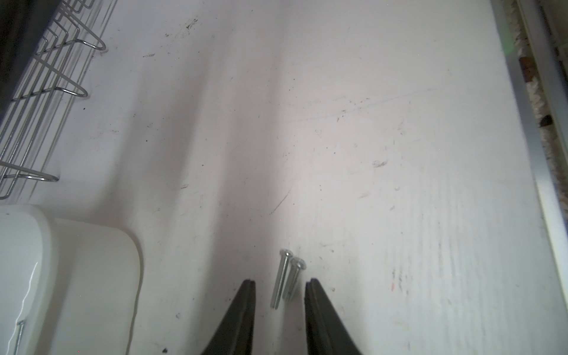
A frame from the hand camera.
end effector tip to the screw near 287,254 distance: 33 mm.
